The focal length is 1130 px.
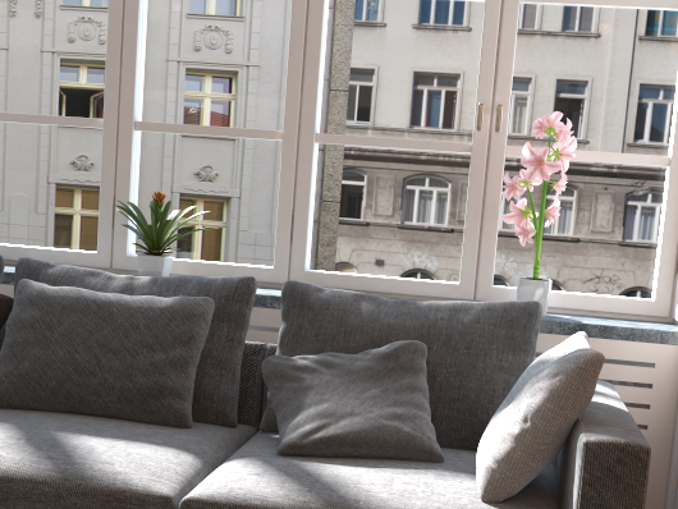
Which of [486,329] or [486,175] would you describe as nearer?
[486,329]

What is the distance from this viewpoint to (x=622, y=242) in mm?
55445

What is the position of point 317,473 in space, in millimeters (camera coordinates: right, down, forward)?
(-55, 575, 2928)

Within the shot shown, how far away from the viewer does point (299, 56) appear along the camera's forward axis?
417 centimetres

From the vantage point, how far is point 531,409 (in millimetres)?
2810

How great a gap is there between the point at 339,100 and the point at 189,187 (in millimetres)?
9232

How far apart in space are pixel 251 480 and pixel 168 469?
0.23 meters

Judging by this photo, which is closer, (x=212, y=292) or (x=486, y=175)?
(x=212, y=292)

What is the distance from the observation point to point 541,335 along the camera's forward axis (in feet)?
12.4

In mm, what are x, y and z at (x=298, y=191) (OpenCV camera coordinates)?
(-149, -230, 4190)

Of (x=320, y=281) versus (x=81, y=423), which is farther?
(x=320, y=281)

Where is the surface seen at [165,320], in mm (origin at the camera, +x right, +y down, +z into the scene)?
(-536, 204, 3482)

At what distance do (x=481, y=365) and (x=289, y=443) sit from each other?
2.25 feet

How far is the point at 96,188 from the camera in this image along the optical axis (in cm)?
6164

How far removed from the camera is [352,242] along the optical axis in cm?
5980

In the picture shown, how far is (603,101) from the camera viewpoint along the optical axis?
56.0 metres

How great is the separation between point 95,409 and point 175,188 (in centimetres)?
5822

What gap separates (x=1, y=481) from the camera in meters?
2.79

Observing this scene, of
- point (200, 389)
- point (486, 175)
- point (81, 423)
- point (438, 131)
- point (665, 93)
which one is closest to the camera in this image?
point (81, 423)

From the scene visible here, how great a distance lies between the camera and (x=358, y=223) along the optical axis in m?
59.8

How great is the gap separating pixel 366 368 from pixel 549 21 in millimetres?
55740

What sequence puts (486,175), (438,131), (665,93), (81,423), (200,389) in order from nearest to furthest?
(81,423) < (200,389) < (486,175) < (665,93) < (438,131)

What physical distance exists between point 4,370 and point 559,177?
5470 centimetres
